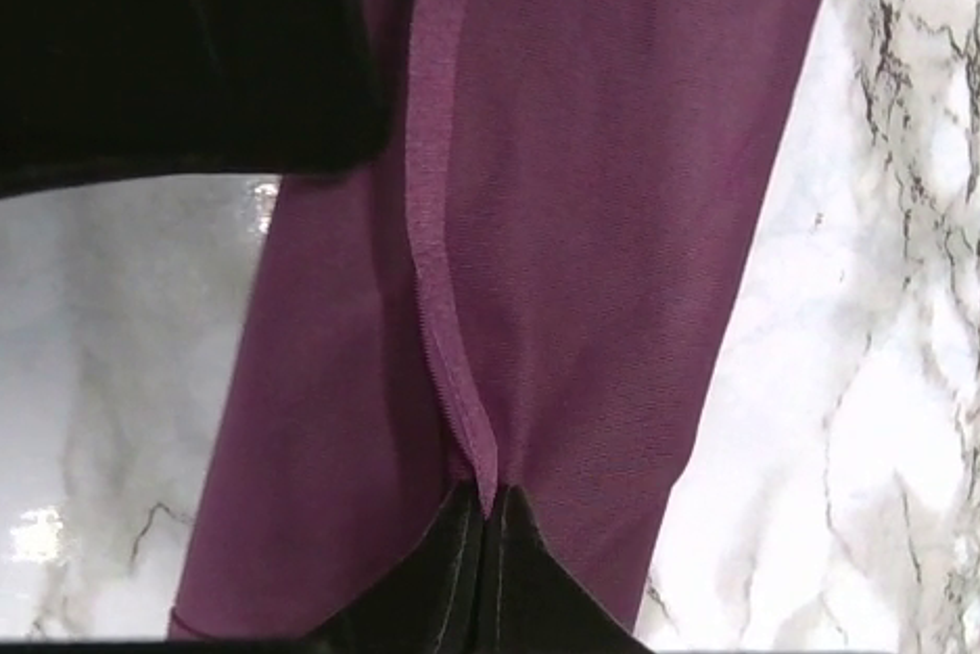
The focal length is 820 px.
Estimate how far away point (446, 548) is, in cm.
10.9
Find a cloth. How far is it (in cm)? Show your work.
Position in the image: (492, 308)
Endpoints: (278, 198), (725, 322)
Size in the image = √((725 − 278)² + (322 − 198)²) = 464 px
Actual size ≈ 9.0 cm
Distance = focal length × actual size / size in the image = 820 × 9.0 / 464 = 15.9 cm
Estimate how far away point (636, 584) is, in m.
0.186
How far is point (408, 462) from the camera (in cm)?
15.6
